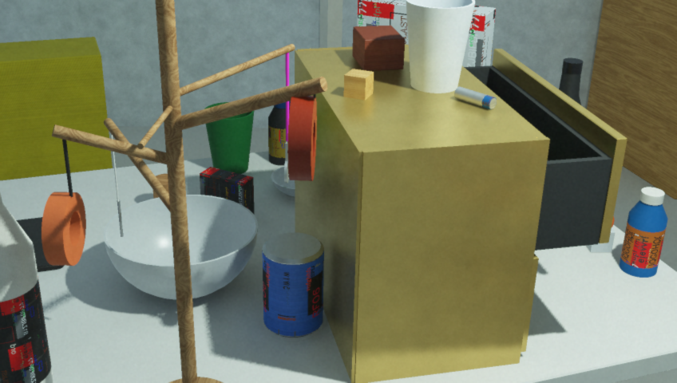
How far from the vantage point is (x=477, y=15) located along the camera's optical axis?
50.48 inches

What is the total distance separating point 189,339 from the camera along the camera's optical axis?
867 mm

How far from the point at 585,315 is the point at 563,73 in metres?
0.412

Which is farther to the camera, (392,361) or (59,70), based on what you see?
(59,70)

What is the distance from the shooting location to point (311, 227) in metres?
1.144

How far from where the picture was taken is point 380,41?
3.525 ft

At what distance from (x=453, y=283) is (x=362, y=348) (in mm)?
124

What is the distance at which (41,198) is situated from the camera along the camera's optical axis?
137.9 cm

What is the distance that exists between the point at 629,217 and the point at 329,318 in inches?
17.43

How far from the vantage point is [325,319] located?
1086 millimetres

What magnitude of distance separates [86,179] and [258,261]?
1.325 feet

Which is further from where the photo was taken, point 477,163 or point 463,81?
point 463,81

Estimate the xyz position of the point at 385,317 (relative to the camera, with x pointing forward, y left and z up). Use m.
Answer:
(0.941, -0.051, -0.138)

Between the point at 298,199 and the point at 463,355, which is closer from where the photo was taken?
the point at 463,355

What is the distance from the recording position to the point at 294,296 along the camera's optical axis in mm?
1020

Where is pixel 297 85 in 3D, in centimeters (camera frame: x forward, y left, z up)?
(71.1, 3.4, 8.7)

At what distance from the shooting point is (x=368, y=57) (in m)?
1.080
